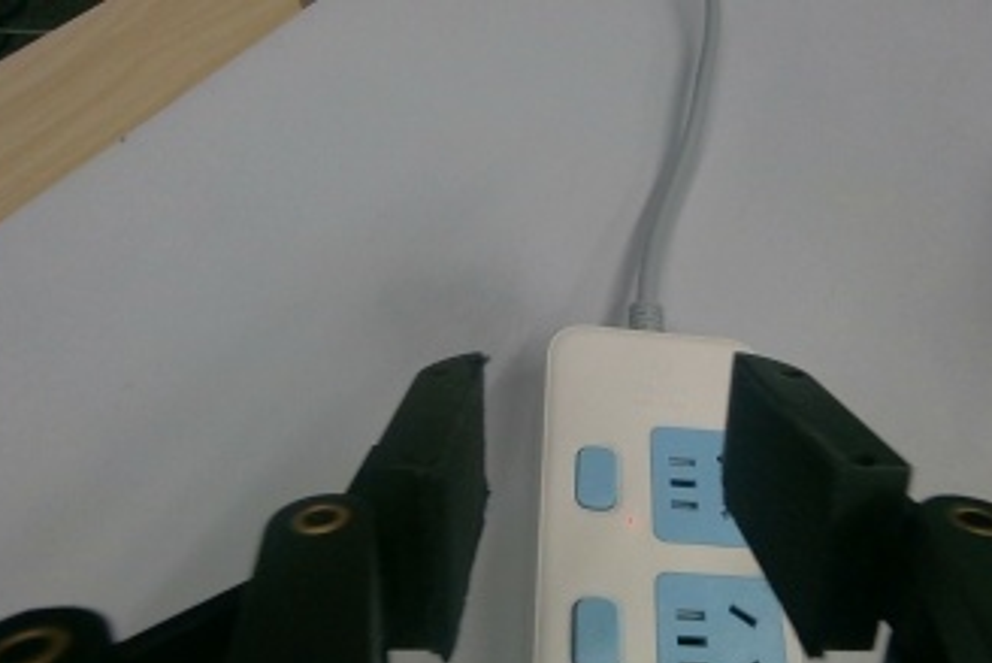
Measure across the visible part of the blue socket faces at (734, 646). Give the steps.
Physical size ≈ 3.4 cm
Edges: (657, 646), (784, 646)
Size in pixels = 784 - 657 = 127 px
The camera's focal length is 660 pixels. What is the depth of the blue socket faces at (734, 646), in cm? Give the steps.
Depth = focal length * physical size / size in pixels = 660 * 3.4 / 127 = 17.7 cm
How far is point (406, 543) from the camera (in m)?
0.073
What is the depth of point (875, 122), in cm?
31.6
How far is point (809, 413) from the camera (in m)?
0.082
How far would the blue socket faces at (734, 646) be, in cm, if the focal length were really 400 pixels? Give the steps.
Depth = focal length * physical size / size in pixels = 400 * 3.4 / 127 = 10.7 cm
